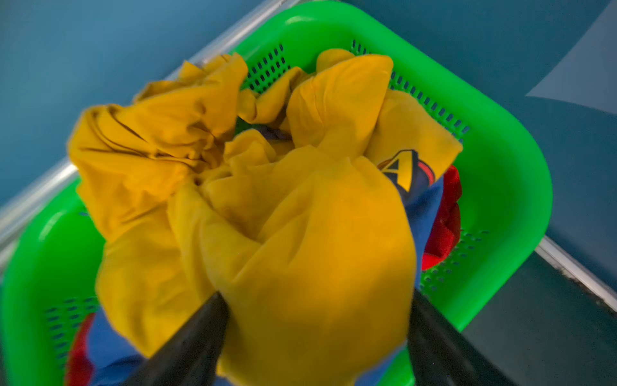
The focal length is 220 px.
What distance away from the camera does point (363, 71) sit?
0.526 ft

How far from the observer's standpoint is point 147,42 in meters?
0.210

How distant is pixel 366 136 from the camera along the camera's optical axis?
5.79 inches

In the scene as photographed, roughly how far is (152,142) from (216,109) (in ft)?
0.163

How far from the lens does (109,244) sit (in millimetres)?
154

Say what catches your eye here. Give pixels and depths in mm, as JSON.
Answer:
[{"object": "green perforated plastic basket", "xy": [507, 200], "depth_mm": 145}]

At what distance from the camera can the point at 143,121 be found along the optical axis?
14.6 cm

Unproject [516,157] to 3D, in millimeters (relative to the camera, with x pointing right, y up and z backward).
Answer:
(137, 15, -142)

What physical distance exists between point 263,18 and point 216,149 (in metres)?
0.146

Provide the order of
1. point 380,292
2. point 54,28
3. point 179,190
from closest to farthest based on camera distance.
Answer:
point 380,292 → point 179,190 → point 54,28

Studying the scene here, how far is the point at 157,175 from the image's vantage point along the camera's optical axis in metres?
0.158

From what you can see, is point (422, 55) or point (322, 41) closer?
point (422, 55)

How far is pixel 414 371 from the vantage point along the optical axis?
0.069 metres

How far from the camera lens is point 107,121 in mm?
143

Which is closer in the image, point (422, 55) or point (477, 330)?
point (422, 55)

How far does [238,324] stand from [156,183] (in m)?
0.130

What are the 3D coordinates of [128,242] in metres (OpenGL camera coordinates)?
(-0.128, -0.040, -0.153)

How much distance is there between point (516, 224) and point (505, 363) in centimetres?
14.2
